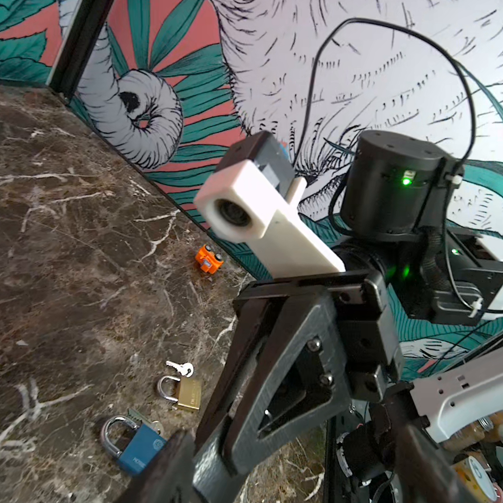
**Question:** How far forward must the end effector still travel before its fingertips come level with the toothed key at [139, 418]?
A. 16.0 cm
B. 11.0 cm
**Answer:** A

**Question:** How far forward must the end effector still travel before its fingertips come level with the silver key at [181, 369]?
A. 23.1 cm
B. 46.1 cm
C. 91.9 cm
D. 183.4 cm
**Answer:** A

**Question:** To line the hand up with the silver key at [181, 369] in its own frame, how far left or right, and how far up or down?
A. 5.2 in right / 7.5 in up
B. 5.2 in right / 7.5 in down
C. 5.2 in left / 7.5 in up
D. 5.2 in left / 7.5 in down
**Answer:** D

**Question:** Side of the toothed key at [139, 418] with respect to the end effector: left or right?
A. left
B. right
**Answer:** A

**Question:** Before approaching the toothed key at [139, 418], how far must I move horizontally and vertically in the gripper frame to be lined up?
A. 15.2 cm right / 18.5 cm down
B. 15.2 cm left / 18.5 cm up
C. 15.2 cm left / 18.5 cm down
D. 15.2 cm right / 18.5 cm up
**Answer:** C

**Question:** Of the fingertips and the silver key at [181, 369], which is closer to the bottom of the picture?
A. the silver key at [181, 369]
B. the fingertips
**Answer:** B

